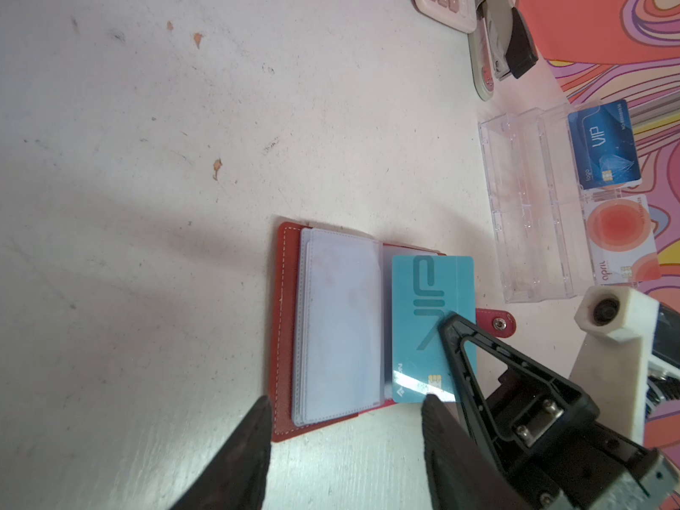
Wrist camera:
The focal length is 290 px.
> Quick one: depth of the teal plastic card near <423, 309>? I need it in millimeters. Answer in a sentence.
The range from the camera to the teal plastic card near <423, 309> is 183 mm.
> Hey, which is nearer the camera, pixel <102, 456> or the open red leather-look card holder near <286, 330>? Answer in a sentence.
Weighing pixel <102, 456> against the open red leather-look card holder near <286, 330> for camera distance, the nearer is pixel <102, 456>.
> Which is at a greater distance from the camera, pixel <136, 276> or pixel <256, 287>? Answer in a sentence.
Of pixel <136, 276> and pixel <256, 287>, the camera is farther from pixel <256, 287>.
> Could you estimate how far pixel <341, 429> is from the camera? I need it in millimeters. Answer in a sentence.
The estimated depth of pixel <341, 429> from the camera is 173 mm.
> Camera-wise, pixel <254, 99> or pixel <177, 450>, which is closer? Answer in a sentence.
Between pixel <254, 99> and pixel <177, 450>, the one more in the foreground is pixel <177, 450>.
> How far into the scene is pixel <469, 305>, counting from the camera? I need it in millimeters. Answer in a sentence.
By my estimate, pixel <469, 305> is 182 mm from the camera.
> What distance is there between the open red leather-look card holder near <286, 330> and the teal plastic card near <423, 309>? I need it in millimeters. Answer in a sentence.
The distance separating the open red leather-look card holder near <286, 330> and the teal plastic card near <423, 309> is roughly 88 mm.
